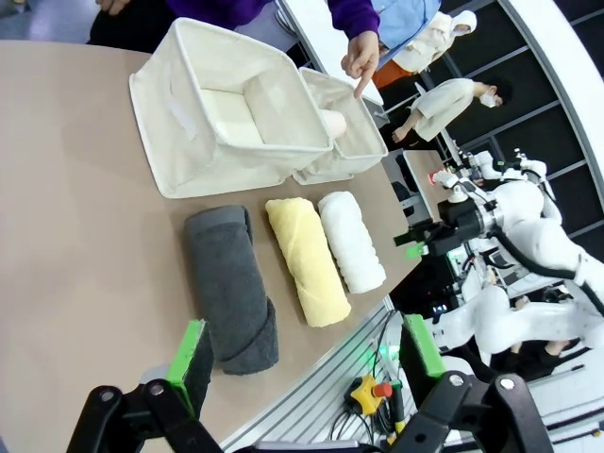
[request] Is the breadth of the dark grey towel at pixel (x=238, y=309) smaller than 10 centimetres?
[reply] Yes.
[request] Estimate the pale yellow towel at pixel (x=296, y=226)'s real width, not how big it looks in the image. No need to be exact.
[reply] About 7 centimetres.
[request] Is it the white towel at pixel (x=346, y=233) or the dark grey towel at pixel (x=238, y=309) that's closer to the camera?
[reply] The dark grey towel.
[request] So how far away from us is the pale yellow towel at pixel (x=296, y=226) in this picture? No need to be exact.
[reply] About 55 centimetres.
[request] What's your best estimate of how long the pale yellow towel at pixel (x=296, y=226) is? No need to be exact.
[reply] About 21 centimetres.
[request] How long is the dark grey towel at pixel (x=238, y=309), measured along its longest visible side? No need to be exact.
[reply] About 20 centimetres.
